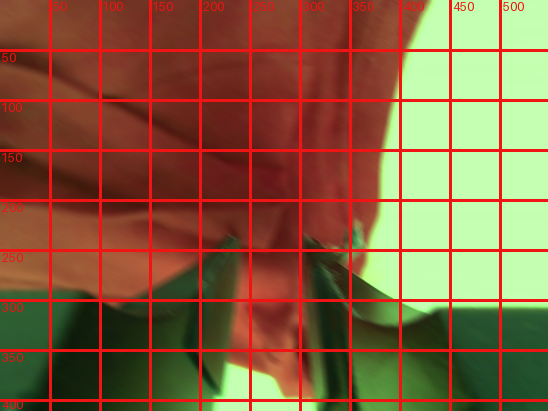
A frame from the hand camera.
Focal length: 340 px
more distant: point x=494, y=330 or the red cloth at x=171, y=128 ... red cloth at x=171, y=128
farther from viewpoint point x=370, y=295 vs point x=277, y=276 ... point x=277, y=276
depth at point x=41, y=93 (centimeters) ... 14.1
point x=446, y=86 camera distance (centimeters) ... 15.6
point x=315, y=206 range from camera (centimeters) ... 16.9
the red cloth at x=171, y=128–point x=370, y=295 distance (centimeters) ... 11.6
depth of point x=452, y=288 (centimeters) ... 22.8
